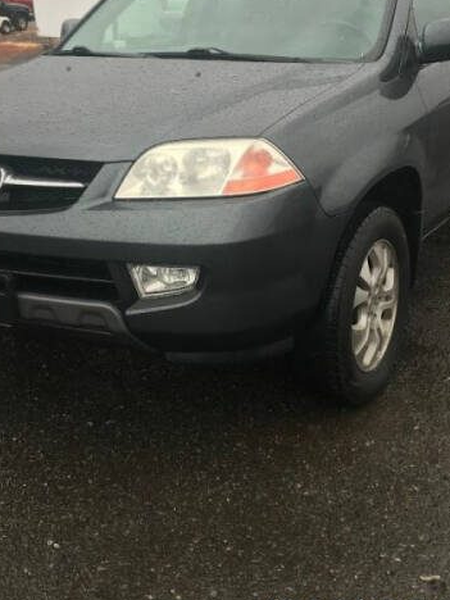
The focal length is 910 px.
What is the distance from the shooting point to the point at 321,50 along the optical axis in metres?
3.50

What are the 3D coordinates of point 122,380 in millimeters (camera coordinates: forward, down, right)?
(3605, 312, -403)

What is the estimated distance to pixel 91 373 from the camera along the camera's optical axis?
12.0 ft

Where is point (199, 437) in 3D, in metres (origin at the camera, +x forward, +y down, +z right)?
(3.21, 0.48, -0.09)

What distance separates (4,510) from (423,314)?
218 centimetres

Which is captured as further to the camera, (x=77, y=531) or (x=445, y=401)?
(x=445, y=401)

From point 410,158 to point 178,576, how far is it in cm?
175

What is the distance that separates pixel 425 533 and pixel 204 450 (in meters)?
0.80

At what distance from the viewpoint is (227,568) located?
2.57 m

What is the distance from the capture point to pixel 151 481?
9.72ft

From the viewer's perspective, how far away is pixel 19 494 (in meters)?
2.90

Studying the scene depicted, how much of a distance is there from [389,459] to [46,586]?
1184 millimetres

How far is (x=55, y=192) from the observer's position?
9.42 ft

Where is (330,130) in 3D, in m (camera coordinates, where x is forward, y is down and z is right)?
(2.98, -0.56, 0.35)

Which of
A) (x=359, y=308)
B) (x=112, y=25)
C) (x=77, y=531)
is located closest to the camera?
(x=77, y=531)

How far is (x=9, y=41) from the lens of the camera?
27222 millimetres

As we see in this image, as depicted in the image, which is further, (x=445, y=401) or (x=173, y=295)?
(x=445, y=401)

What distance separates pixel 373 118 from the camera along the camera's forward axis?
10.5ft

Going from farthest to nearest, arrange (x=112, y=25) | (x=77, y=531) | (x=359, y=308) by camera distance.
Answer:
1. (x=112, y=25)
2. (x=359, y=308)
3. (x=77, y=531)

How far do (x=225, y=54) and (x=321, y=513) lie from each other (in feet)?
6.04

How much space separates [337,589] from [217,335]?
2.59 ft

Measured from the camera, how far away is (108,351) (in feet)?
12.6
